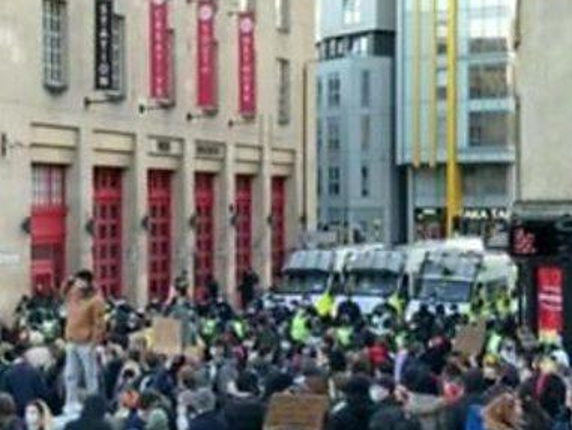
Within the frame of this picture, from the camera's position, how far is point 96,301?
697 inches

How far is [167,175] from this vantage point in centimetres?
4527

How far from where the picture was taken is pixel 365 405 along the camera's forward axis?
13229mm

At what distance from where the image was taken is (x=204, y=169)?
156 ft

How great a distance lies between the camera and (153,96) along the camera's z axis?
4300cm

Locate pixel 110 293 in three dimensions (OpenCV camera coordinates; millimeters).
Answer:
(-5155, 2311, 41840)

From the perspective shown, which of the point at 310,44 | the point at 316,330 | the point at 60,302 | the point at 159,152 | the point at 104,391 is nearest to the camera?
the point at 104,391

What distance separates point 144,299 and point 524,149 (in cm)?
1884

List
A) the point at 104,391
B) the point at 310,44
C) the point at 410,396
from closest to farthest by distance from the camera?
the point at 410,396 < the point at 104,391 < the point at 310,44

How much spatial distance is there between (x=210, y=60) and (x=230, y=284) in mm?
7853

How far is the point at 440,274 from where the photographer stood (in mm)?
37064

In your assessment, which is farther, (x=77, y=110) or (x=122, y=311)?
(x=77, y=110)

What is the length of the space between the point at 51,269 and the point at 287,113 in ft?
57.7

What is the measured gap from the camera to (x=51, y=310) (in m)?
32.7

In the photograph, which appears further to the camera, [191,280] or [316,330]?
[191,280]

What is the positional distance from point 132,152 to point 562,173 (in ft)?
63.5

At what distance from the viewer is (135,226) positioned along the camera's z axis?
42.6 meters

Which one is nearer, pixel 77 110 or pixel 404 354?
pixel 404 354

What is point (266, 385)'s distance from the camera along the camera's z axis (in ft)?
48.6

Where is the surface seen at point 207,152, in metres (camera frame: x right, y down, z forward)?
(-2.59, -2.07, 47.37)

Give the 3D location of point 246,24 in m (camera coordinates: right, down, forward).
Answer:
(-1.33, -6.47, 48.69)

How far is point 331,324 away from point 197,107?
70.6 feet

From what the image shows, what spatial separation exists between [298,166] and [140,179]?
13683 millimetres
